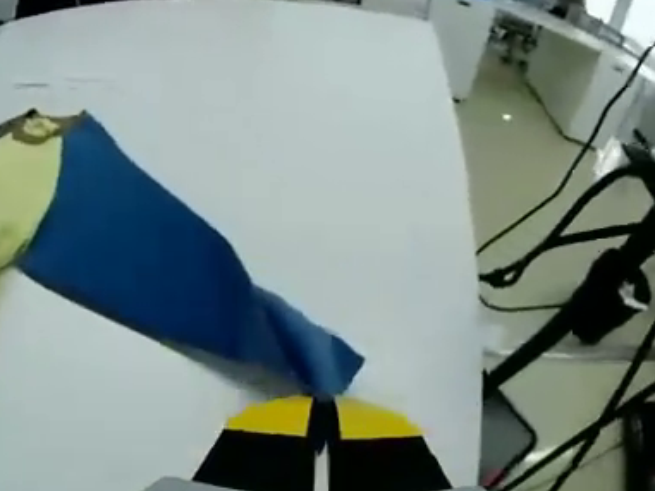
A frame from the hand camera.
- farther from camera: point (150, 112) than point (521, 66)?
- no
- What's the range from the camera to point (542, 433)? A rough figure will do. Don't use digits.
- thirty-five inches
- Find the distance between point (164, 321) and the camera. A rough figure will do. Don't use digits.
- eight inches
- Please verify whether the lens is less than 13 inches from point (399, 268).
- yes
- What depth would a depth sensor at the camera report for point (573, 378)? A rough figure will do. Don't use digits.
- forty inches
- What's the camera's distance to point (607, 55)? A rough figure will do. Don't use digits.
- sixty-five inches
